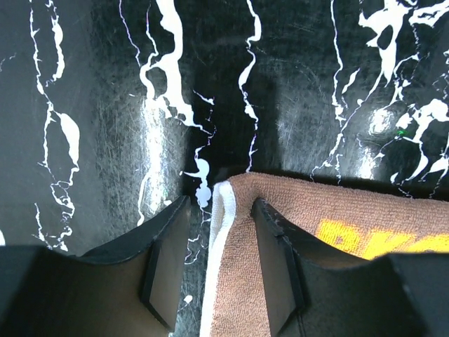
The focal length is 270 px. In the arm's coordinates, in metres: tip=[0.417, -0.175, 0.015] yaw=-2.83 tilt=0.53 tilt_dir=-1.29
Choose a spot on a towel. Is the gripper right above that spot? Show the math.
Towel: pixel (365, 224)
Where the gripper would land: (222, 206)
Offset right in the image ≈ 0.076 m
Offset up in the image ≈ -0.006 m
Image right, in the arm's axes = (cos(yaw), sin(yaw)) = (cos(-2.83), sin(-2.83)) = (-0.952, -0.307)
Image up, in the arm's axes = (-sin(yaw), cos(yaw)) = (0.307, -0.952)
Move = offset right × image right + offset up × image up = 0.076 × (-0.952, -0.307) + (-0.006) × (0.307, -0.952) = (-0.074, -0.018) m
Target = tip + move = (0.417, -0.175) + (-0.074, -0.018) = (0.343, -0.193) m
Distance to move = √((-0.074)² + (-0.018)²) = 0.076 m
Lined up (within 0.02 m)? 0.076 ≥ 0.02, so no
